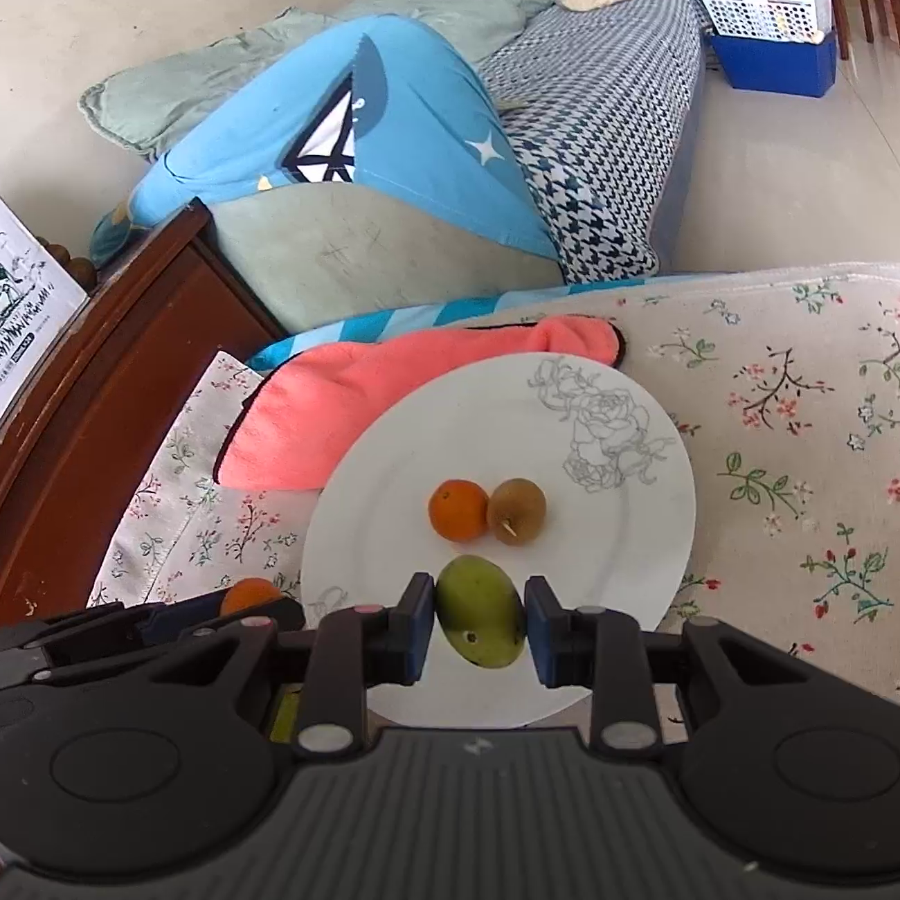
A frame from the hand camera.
Is the brown kiwi at pixel column 516, row 511 narrow enough to fit between gripper fingers opened all the way to 5 centimetres?
1: Yes
2: No
-> 1
The green mango at pixel column 480, row 620 is the target. Does the brown kiwi at pixel column 516, row 511 need to go farther from the camera or closer to it to reach it? Pick one.
1: farther
2: closer
-> 2
